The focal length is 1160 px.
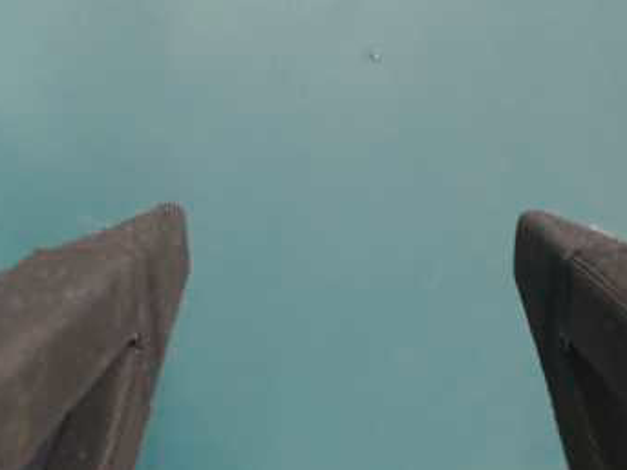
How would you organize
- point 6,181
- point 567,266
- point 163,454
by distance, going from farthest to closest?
point 6,181 → point 163,454 → point 567,266

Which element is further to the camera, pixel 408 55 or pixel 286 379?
pixel 408 55

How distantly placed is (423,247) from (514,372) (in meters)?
0.04

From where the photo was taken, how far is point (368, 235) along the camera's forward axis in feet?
0.88

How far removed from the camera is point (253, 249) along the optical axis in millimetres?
267

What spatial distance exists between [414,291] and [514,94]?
5.6cm

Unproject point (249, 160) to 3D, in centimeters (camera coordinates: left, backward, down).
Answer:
(1.5, -27.5, -1.8)

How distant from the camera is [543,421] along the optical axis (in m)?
0.25

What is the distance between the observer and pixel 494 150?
27.4cm

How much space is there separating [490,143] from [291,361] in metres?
0.07

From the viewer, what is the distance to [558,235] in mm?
146

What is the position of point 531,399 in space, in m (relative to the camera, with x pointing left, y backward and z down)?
(-0.047, -0.254, 0.036)

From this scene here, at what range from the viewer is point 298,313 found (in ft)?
0.86

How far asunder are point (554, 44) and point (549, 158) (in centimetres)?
3.1

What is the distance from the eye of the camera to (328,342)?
25.9 centimetres

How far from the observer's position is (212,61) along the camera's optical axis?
28.5 centimetres

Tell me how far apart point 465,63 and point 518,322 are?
6.6 centimetres

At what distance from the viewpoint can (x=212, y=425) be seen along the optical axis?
0.25 metres

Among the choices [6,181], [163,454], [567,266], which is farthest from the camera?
[6,181]

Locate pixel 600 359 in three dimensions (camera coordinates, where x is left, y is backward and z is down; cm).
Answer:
(-3.1, -12.5, 1.3)

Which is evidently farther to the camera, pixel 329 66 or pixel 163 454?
pixel 329 66

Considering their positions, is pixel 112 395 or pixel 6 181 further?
pixel 6 181

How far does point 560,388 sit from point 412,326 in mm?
116
